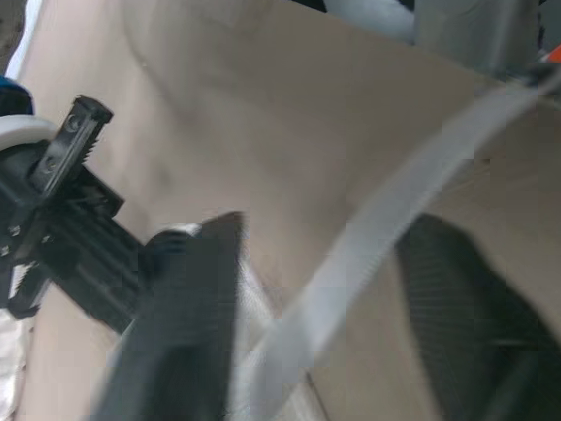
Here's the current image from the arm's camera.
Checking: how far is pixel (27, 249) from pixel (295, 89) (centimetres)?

Around 13.6 centimeters

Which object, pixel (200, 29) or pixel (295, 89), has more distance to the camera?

Pixel (200, 29)

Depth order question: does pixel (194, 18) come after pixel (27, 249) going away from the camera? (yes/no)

Yes

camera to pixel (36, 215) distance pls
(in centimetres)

Around 16.2 centimeters

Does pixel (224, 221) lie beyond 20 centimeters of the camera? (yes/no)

No

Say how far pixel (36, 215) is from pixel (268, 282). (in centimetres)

Around 10.0 centimeters

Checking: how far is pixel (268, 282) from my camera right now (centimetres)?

Around 17.3 centimeters

